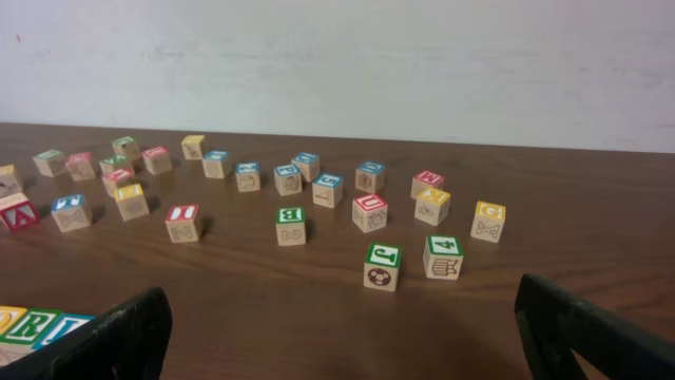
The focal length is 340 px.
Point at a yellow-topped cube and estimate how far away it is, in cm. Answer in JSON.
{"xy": [490, 212], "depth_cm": 36.9}
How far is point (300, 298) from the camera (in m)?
0.31
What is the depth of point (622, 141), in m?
0.57
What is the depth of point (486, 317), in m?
0.29
